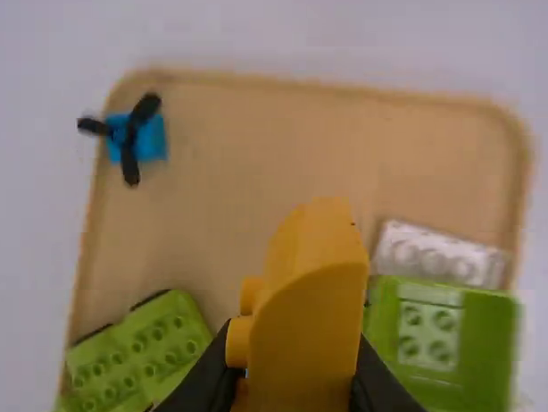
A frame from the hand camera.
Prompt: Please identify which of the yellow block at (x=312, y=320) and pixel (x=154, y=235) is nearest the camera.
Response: The yellow block at (x=312, y=320)

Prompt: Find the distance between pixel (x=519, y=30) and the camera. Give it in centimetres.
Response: Approximately 20.1 centimetres

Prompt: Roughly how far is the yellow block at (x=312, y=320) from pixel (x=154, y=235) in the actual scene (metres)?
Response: Approximately 0.203 metres

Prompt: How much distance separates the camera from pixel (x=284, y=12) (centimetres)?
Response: Approximately 23.6 centimetres

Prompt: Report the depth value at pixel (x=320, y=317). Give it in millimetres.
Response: Approximately 66 millimetres

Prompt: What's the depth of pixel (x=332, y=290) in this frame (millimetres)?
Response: Approximately 65 millimetres

